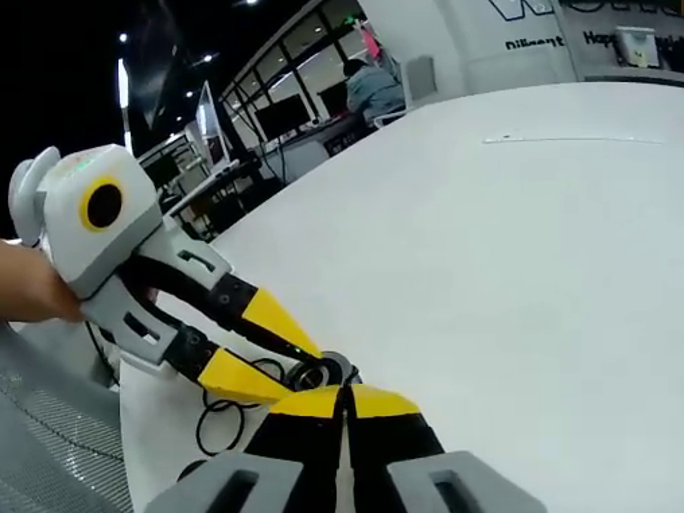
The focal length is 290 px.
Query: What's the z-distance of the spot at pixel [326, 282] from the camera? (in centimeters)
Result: 24.4 cm
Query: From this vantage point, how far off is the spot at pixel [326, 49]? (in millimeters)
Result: 3017 mm
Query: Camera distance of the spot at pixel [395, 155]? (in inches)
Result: 19.3 in
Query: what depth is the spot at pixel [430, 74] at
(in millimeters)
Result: 1627 mm
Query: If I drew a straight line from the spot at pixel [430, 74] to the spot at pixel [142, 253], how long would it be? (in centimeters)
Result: 208.7 cm
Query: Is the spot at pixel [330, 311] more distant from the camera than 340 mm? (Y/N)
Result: N
